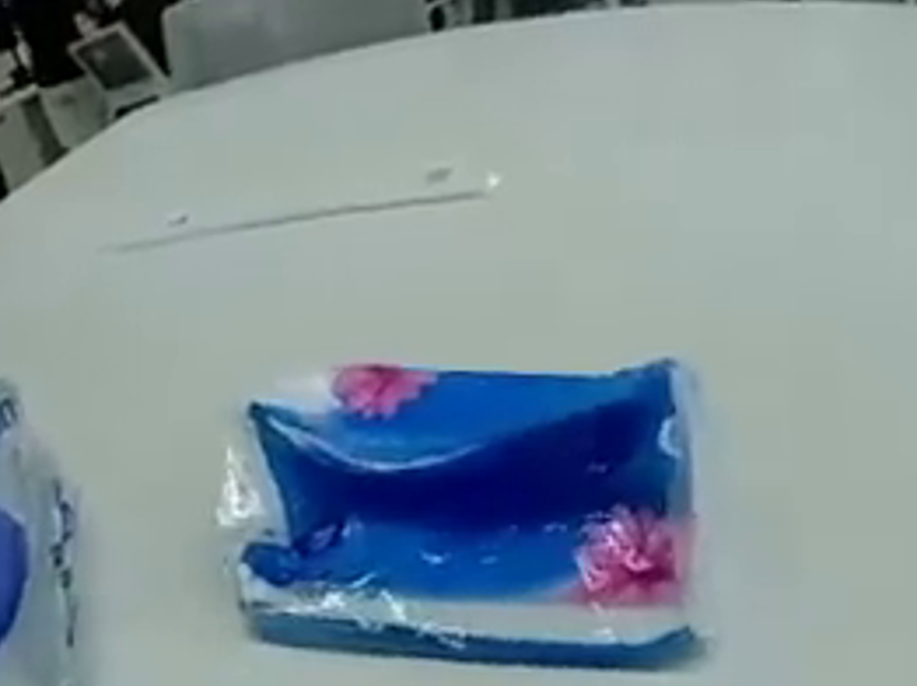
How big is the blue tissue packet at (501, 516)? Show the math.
True span ≈ 13.3 cm
Opposite edges: (225, 519), (691, 514)
Apparent span = √((691 − 225)² + (519 − 514)²) = 466 px
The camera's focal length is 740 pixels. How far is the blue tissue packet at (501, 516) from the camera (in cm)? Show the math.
Depth = focal length × true span ÷ apparent span = 740 × 13.3 ÷ 466 = 21.1 cm
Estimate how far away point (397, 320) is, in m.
0.32
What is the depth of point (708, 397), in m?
0.24
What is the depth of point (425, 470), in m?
0.20
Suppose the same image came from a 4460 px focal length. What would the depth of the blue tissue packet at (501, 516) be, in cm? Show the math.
Depth = focal length × true span ÷ apparent span = 4460 × 13.3 ÷ 466 = 127.3 cm
